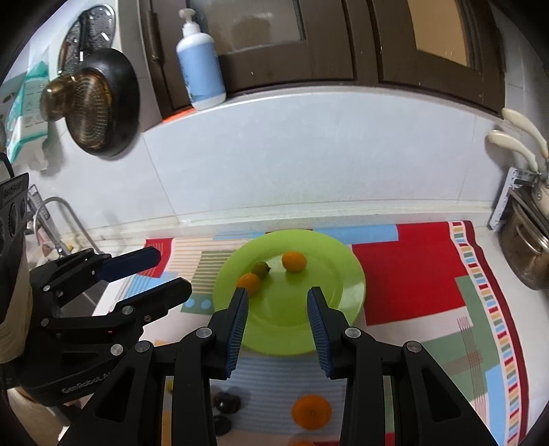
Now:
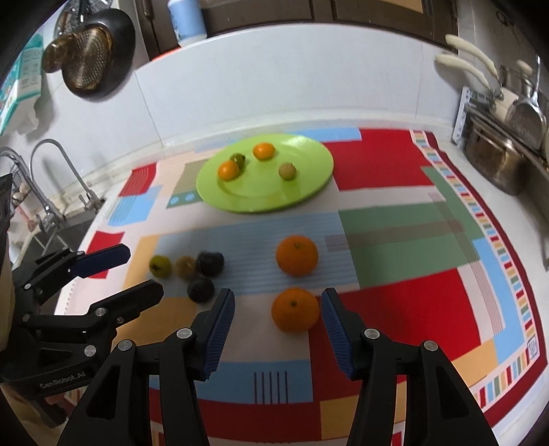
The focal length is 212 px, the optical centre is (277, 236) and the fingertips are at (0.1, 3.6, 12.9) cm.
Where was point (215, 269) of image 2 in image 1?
[232, 409]
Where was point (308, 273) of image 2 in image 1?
[320, 427]
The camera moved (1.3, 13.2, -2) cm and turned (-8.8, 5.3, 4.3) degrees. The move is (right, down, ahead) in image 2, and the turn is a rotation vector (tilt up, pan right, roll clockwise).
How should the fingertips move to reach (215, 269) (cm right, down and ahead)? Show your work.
Match in image 1: (232, 409)
Lens distortion: too large to triangulate
Depth by eye: about 21.0 cm
Right of the camera: about -6.5 cm
Down from the camera: about 3.5 cm
Offset = (right, down, depth) - fingertips = (-6.5, 3.5, 21.0) - (0.1, 3.6, 12.9) = (-6.6, -0.1, 8.1) cm
Between the fingers? no
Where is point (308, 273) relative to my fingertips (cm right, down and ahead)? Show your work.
Match in image 1: (320, 427)
Lens distortion: too large to triangulate
Depth by eye: about 19.8 cm
Right of the camera = (x - centre x) * depth / focal length = (308 - 277) * 19.8 / 212 = 2.9 cm
Down from the camera = (y - centre y) * depth / focal length = (273 - 236) * 19.8 / 212 = 3.5 cm
Offset = (right, down, depth) - fingertips = (2.9, 3.5, 19.8) - (0.1, 3.6, 12.9) = (2.8, -0.1, 6.9) cm
Between the fingers? no
